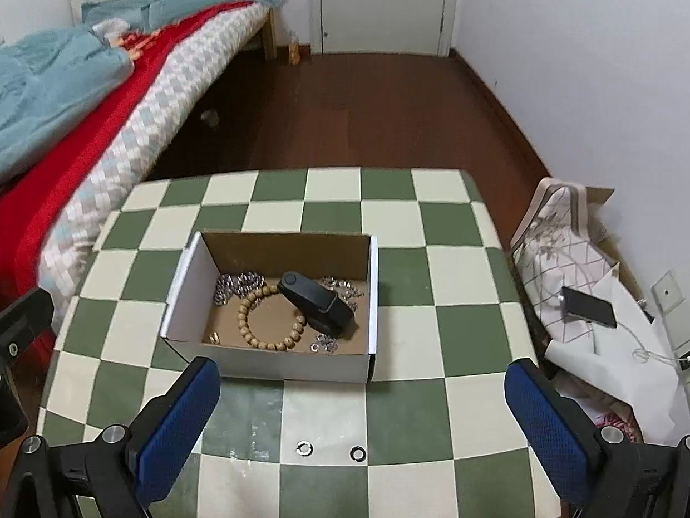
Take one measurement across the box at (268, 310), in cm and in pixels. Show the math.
Physical size ≈ 13.6 cm
Edges: (266, 379), (272, 233)
Apparent size = sqrt((272 - 266)^2 + (379 - 233)^2) = 146 px
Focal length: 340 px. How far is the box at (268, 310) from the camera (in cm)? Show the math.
Distance = focal length * physical size / apparent size = 340 * 13.6 / 146 = 31.7 cm
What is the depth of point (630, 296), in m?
0.632
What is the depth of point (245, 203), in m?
0.439
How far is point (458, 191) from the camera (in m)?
0.463
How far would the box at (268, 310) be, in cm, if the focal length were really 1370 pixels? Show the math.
Distance = focal length * physical size / apparent size = 1370 * 13.6 / 146 = 127.6 cm
